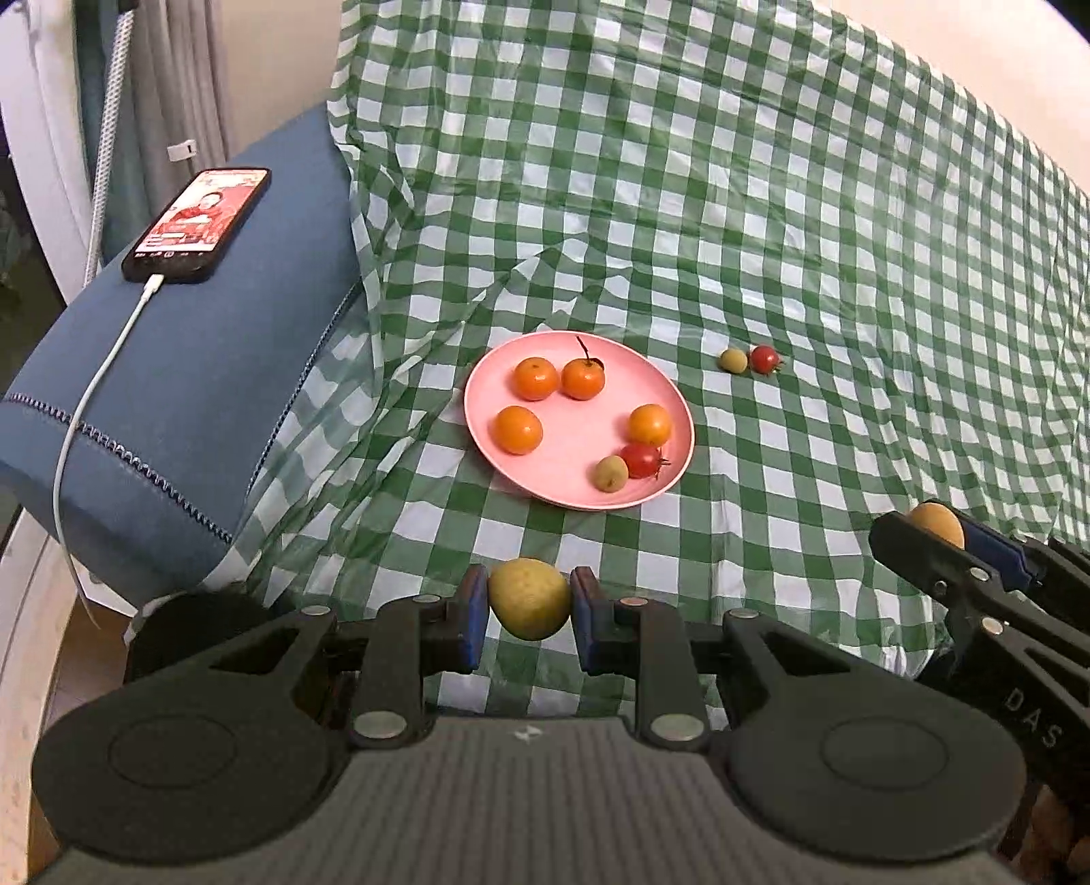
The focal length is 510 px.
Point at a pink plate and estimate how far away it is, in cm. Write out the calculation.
Pixel: (580, 436)
Edges: (467, 383), (690, 458)
Apparent span = sqrt((690 - 467)**2 + (458 - 383)**2) = 235 px
Physical span ~ 19.8 cm
Depth = focal length * physical span / apparent span = 510 * 19.8 / 235 = 43.0 cm
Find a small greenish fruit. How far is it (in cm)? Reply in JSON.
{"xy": [612, 474], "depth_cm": 39.0}
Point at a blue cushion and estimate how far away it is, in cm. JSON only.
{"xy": [198, 382], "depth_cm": 25.6}
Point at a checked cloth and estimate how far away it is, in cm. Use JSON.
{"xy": [784, 205], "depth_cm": 58.3}
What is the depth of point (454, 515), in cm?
37.1
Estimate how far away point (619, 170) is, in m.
0.585
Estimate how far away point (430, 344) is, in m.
0.457
